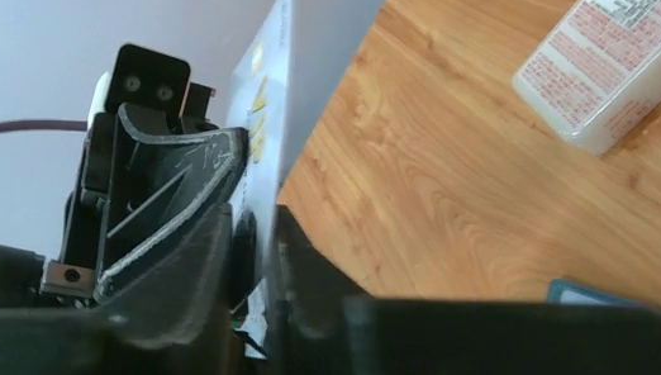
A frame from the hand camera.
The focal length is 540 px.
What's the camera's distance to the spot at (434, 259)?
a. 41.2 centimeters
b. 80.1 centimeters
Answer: a
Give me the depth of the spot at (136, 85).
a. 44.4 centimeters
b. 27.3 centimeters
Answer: b
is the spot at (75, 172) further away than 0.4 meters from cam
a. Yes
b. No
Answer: a
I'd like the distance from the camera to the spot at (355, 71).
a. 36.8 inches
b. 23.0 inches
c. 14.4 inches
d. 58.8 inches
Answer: b
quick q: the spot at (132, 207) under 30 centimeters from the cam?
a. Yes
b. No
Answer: a
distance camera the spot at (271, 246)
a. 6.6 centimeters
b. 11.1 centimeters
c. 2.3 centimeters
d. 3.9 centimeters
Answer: b
